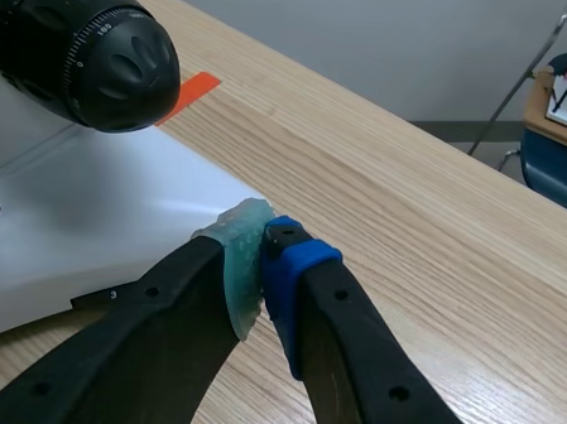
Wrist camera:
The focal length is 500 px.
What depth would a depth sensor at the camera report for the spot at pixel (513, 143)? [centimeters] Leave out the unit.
143.2
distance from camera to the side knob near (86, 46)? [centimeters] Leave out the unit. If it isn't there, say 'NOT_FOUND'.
17.5
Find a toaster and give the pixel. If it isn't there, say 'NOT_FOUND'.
NOT_FOUND
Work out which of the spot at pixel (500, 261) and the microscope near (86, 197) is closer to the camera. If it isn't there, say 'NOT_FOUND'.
microscope near (86, 197)
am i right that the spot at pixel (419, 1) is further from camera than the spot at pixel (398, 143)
Yep
